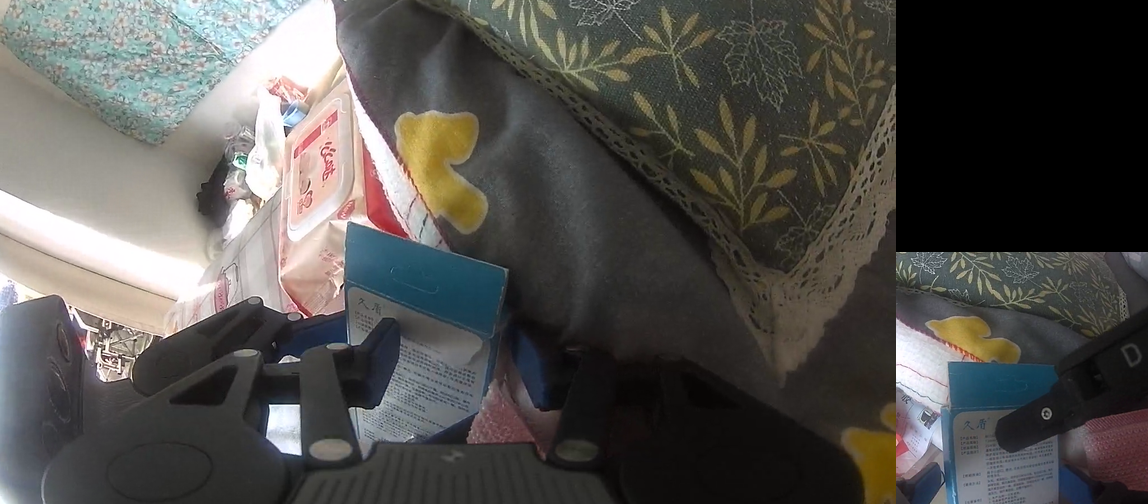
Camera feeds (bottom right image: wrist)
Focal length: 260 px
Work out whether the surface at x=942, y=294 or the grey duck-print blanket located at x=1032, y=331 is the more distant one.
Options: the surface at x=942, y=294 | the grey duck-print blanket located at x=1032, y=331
the surface at x=942, y=294
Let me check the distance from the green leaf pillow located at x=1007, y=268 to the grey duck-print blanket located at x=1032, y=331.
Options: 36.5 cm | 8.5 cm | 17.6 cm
8.5 cm
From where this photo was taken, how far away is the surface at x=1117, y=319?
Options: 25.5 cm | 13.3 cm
25.5 cm
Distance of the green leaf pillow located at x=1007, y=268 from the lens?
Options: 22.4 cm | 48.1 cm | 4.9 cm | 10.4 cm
22.4 cm
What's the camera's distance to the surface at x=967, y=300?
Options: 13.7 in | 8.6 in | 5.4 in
8.6 in
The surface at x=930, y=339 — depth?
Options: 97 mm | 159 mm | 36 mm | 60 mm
159 mm
